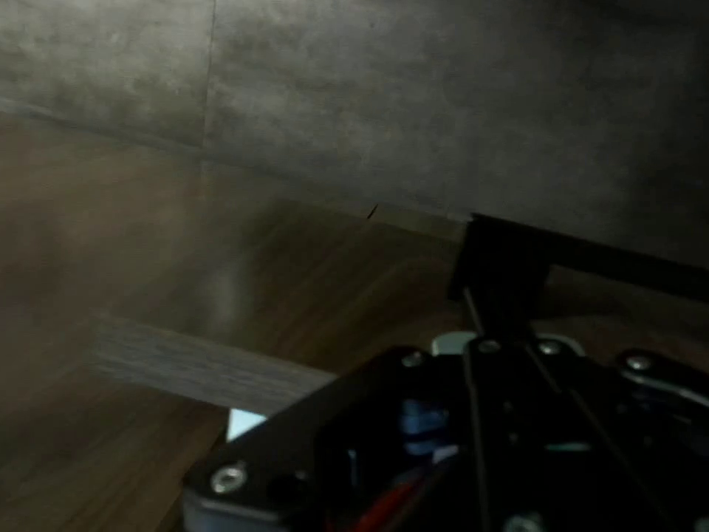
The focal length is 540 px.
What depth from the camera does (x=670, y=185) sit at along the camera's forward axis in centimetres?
86.2

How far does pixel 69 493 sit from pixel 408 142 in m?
0.771

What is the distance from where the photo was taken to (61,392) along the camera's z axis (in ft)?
1.097

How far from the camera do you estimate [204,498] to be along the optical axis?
0.082 meters

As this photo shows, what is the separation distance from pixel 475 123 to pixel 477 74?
78mm

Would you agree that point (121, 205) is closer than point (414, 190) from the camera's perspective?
Yes

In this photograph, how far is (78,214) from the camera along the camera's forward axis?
624mm

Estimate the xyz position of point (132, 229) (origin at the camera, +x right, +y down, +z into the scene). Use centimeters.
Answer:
(-24.2, -4.0, 61.0)

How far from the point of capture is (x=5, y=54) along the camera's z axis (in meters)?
1.027

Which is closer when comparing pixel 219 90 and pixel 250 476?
pixel 250 476

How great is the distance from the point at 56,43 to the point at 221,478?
3.712 feet

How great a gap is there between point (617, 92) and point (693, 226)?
0.859 ft

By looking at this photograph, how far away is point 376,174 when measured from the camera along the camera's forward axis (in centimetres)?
95.9

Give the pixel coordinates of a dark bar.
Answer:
[657, 258]

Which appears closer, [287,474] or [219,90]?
[287,474]

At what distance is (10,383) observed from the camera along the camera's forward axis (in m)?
0.336

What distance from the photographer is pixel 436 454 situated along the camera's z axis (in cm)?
12.3

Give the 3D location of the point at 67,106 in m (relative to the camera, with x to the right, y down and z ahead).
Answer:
(-0.526, -0.293, 1.036)
